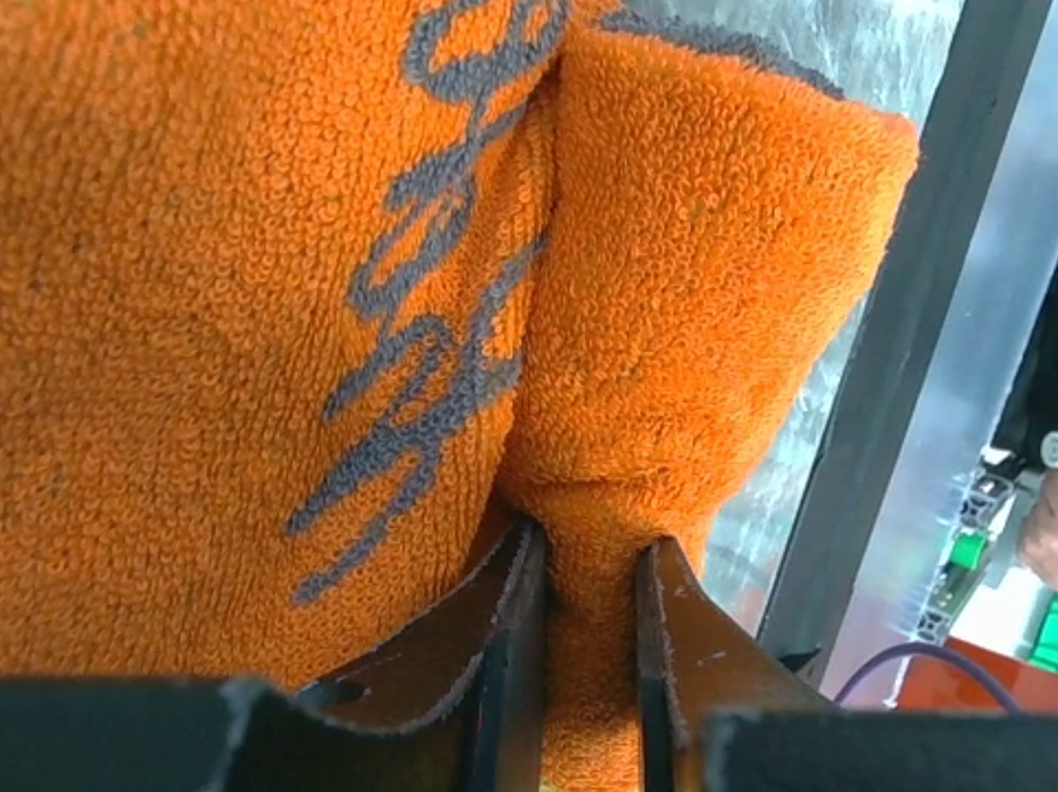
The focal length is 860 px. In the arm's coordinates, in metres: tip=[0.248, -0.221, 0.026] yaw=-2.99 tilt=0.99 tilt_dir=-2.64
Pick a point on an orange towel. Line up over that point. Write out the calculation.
Orange towel: pixel (262, 232)
Where the gripper would land: (536, 506)
Gap right in the picture ≈ -0.043 m
Gap up in the picture ≈ 0.066 m
Picture right, in the arm's axes = (cos(yaw), sin(yaw)) = (cos(-2.99), sin(-2.99)) = (-0.989, -0.151)
Picture up, in the arm's axes = (-sin(yaw), cos(yaw)) = (0.151, -0.989)
Move = gap right × picture right + gap up × picture up = -0.043 × (-0.989, -0.151) + 0.066 × (0.151, -0.989) = (0.052, -0.059) m
Goal = tip + move = (0.248, -0.221) + (0.052, -0.059) = (0.300, -0.280) m
Distance to move = √(0.052² + (-0.059)²) = 0.079 m
Lined up before the move (within 0.02 m)? 0.079 ≥ 0.02, so no
